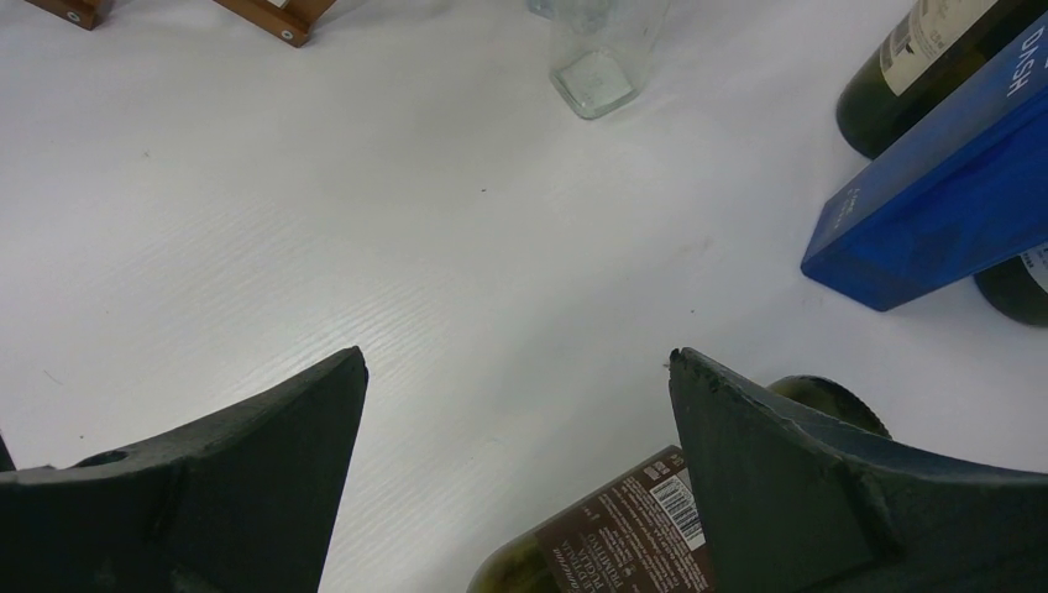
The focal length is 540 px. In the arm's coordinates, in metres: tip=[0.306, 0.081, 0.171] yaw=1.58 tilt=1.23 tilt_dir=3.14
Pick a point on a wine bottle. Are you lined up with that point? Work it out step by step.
Wine bottle: pixel (1014, 283)
Going straight down, the gripper lands at: (507, 423)
Error right in the image ≈ 0.296 m
Error up in the image ≈ 0.078 m
Image right, in the arm's axes = (cos(yaw), sin(yaw)) = (cos(1.58), sin(1.58)) = (-0.009, 1.000)
Image up, in the arm's axes = (-sin(yaw), cos(yaw)) = (-1.000, -0.009)
Move = error right × image right + error up × image up = 0.296 × (-0.009, 1.000) + 0.078 × (-1.000, -0.009) = (-0.081, 0.295) m
Target = tip + move = (0.306, 0.081) + (-0.081, 0.295) = (0.225, 0.376) m
Distance to move = √((-0.081)² + 0.295²) = 0.306 m
Lined up (within 0.02 m)? 0.306 ≥ 0.02, so no
